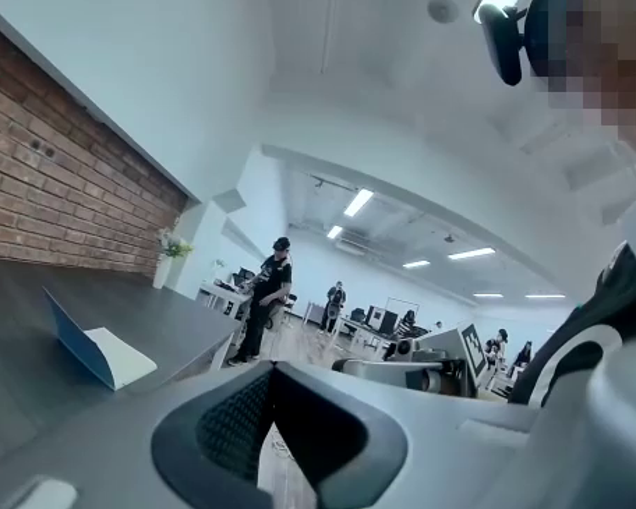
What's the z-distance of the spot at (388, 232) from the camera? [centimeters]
approx. 463.0 centimeters
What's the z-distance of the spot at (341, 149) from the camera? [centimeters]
approx. 162.7 centimeters
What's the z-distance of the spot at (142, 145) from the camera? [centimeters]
approx. 68.8 centimeters
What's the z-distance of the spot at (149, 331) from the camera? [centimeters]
approx. 51.9 centimeters
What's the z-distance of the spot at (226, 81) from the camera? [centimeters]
approx. 109.9 centimeters
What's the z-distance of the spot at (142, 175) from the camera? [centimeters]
approx. 86.6 centimeters
